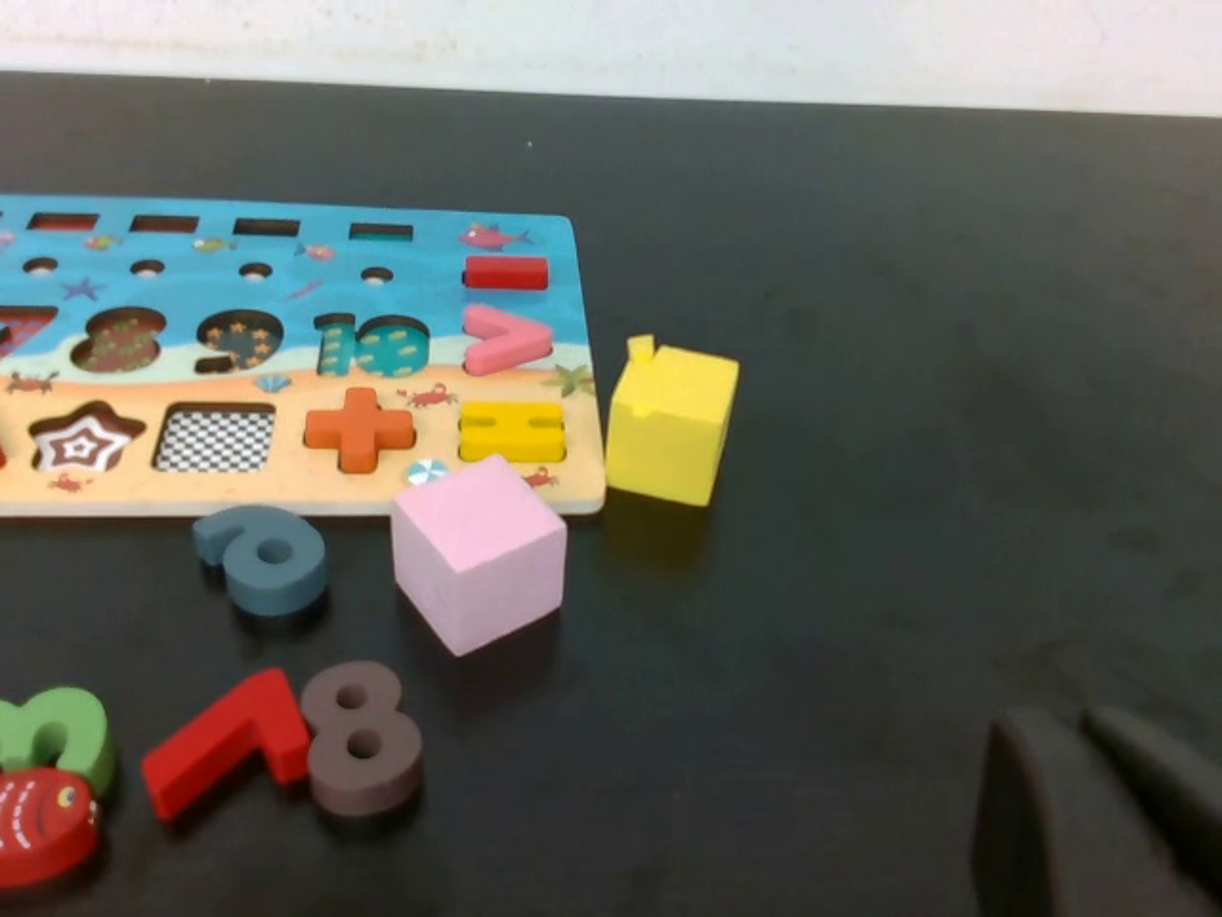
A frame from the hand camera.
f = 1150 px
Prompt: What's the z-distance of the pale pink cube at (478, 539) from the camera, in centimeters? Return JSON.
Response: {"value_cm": 26.9}

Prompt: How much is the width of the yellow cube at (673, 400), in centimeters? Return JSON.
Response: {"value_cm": 3.2}

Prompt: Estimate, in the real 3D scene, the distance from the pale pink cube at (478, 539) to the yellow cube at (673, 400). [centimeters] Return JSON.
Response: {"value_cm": 8.0}

